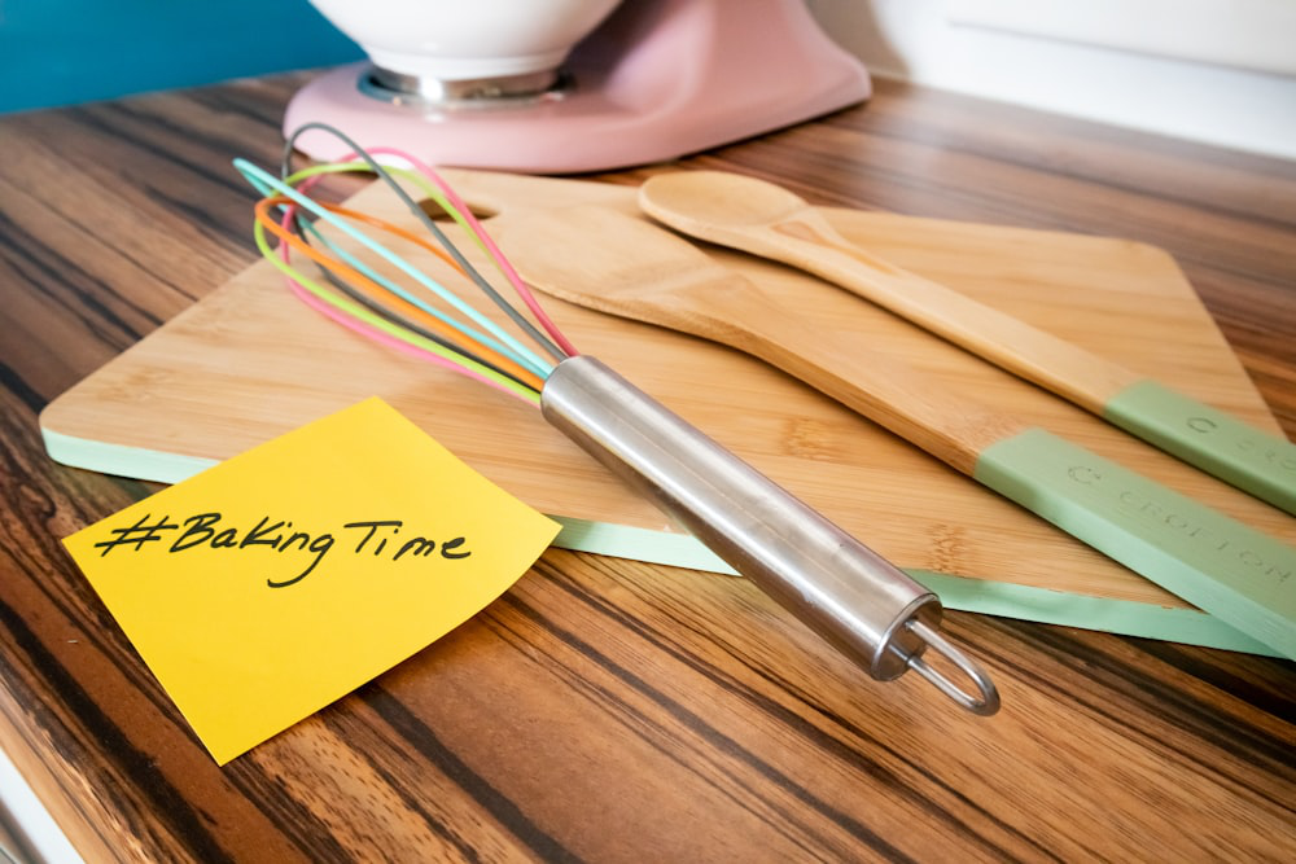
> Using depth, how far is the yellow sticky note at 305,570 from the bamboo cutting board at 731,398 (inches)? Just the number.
3.9
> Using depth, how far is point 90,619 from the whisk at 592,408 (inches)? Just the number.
3.9
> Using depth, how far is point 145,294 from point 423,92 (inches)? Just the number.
5.1
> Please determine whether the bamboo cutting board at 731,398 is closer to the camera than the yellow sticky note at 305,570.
no
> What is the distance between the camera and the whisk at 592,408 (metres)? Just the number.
0.241
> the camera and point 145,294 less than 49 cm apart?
yes
